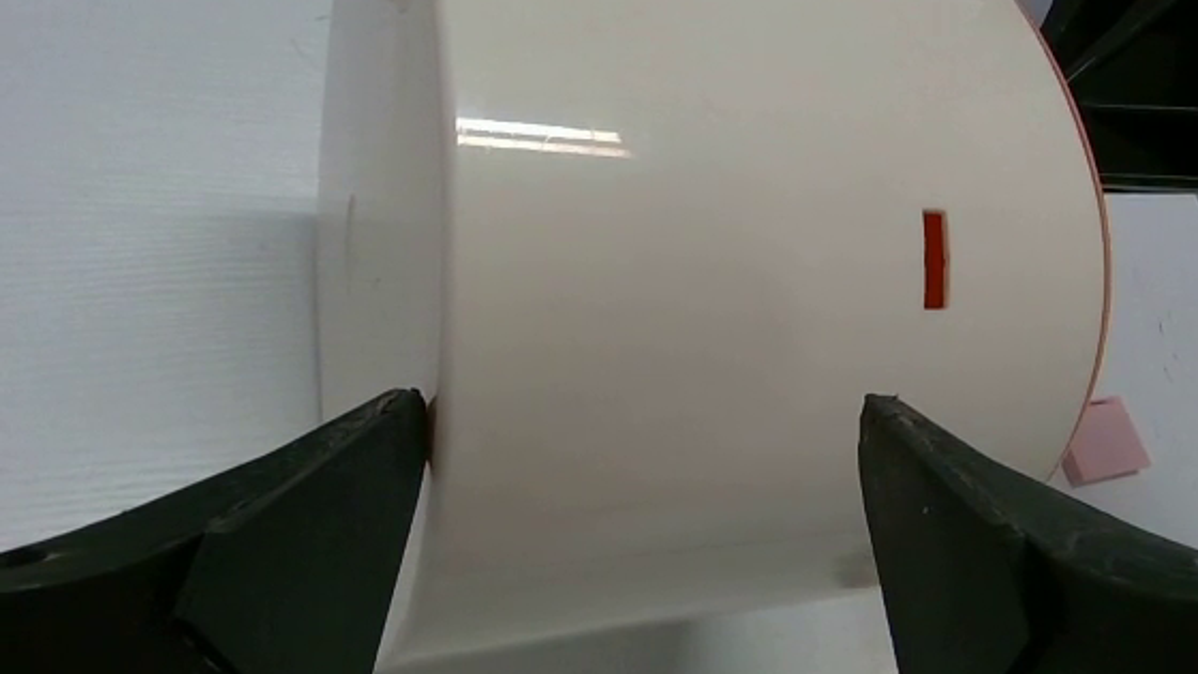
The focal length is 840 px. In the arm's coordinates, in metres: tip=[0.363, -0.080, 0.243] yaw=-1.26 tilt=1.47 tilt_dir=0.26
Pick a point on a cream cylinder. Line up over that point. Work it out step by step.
Cream cylinder: pixel (707, 159)
Spot straight below the gripper: (616, 433)
Offset right in the picture ≈ 0.006 m
Offset up in the picture ≈ 0.048 m
Picture right, in the arm's axes = (cos(yaw), sin(yaw)) = (cos(-1.26), sin(-1.26)) = (0.306, -0.952)
Picture up, in the arm's axes = (-sin(yaw), cos(yaw)) = (0.952, 0.306)
Move = offset right × picture right + offset up × picture up = 0.006 × (0.306, -0.952) + 0.048 × (0.952, 0.306) = (0.048, 0.009) m
New position = tip + move = (0.363, -0.080) + (0.048, 0.009) = (0.411, -0.071) m
Distance to move = √(0.048² + 0.009²) = 0.049 m
Lined up before moving (within 0.02 m)? 0.049 ≥ 0.02, so no
